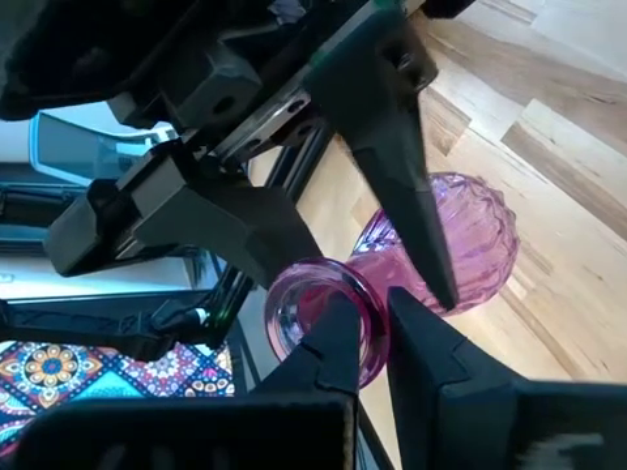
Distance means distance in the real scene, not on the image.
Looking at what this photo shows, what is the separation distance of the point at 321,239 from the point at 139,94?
0.46 meters

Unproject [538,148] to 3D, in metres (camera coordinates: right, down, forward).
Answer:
(0.189, -0.073, 0.347)

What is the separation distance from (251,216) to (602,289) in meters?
0.28

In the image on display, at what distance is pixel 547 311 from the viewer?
1.078ft

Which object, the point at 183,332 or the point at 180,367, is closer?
the point at 183,332

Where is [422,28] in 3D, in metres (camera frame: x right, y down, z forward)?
(0.122, -0.231, 0.467)

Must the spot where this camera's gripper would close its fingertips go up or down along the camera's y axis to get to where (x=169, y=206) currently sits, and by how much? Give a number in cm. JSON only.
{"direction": "up", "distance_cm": 2.7}

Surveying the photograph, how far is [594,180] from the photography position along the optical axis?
1.014 feet

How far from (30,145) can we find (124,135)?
0.49 meters

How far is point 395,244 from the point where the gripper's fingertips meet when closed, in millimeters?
31

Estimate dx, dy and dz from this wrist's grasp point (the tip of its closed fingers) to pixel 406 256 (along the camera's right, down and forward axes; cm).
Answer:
(1.4, -1.2, 2.2)

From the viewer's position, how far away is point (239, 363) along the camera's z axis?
243.2 cm

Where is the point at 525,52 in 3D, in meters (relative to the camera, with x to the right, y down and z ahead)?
(0.187, -0.160, 0.365)

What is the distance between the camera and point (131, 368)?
2124mm

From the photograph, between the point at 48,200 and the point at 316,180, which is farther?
the point at 316,180

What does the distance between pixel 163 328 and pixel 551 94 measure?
666 millimetres

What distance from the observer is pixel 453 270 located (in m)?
0.13

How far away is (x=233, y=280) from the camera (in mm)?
769

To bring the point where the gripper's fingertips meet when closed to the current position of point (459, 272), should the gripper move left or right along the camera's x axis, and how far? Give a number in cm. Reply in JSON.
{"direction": "right", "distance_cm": 3.0}

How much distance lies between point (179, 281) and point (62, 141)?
1242 mm

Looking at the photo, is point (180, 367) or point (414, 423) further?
point (180, 367)

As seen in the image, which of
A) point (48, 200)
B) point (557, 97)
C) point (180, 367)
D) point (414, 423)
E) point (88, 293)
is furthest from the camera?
point (88, 293)

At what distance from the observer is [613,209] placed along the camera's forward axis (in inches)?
11.71

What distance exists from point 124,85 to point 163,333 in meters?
0.69

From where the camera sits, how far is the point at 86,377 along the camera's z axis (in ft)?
6.49

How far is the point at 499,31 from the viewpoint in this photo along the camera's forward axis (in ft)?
1.27

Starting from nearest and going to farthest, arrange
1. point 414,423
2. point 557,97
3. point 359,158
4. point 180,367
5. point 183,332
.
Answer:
point 414,423 < point 359,158 < point 557,97 < point 183,332 < point 180,367
